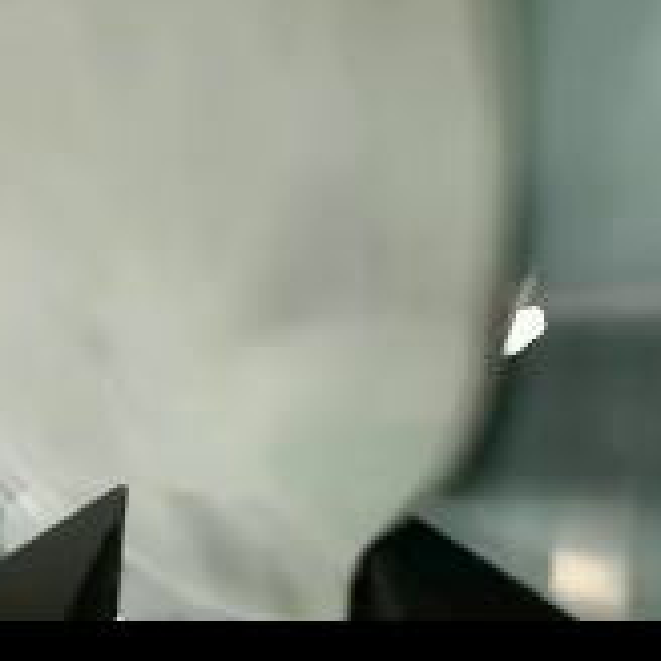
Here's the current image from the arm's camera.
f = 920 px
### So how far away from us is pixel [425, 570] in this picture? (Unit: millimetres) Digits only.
154

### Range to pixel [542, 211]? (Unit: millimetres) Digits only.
124

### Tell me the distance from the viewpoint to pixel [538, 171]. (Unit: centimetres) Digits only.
12.0

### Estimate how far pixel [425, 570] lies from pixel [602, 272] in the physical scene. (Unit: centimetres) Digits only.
5.8

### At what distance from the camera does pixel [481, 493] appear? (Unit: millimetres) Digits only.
165

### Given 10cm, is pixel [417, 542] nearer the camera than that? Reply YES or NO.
NO

